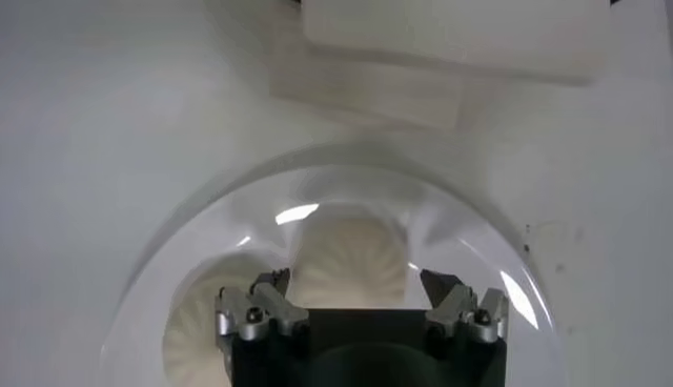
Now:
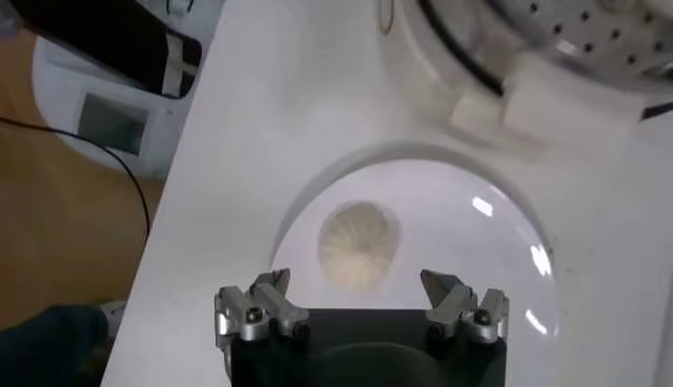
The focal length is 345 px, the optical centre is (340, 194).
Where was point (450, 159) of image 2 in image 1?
[351, 156]
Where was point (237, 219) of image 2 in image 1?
[42, 332]
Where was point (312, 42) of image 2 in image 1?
[112, 39]
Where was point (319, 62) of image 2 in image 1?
[128, 65]
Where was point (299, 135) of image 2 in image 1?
[118, 177]
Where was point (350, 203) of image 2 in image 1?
[210, 262]
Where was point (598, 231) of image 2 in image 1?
[582, 204]
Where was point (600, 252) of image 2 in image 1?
[593, 232]
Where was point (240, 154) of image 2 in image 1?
[29, 228]
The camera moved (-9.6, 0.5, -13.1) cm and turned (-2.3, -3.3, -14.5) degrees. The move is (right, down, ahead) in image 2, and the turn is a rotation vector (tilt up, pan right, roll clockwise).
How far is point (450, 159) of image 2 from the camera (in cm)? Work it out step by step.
Match in image 1: (351, 156)
Lens distortion: small
Corrected for the turn = (351, 156) rotated by (2.3, 3.3, 14.5) degrees = (382, 148)
Shift in x = 382 − 450 = -68 px
Pixels from centre = 382 − 340 = 42 px
Depth = (focal length × move right − pixels from centre × move ahead) / shift = (345 × (-9.6) − 42 × (-13.1)) / (-68) = (-3312 − (-550.2)) / (-68) = -2761.8 / (-68) = 40.6 cm
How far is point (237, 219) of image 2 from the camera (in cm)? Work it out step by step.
Match in image 1: (42, 332)
Lens distortion: small
Corrected for the turn = (42, 332) rotated by (2.3, 3.3, 14.5) degrees = (56, 239)
Shift in x = 56 − 237 = -181 px
Pixels from centre = 56 − 340 = -284 px
Depth = (focal length × move right − pixels from centre × move ahead) / shift = (345 × (-9.6) − (-284) × (-13.1)) / (-181) = (-3312 − 3720.4) / (-181) = -7032.4 / (-181) = 38.9 cm
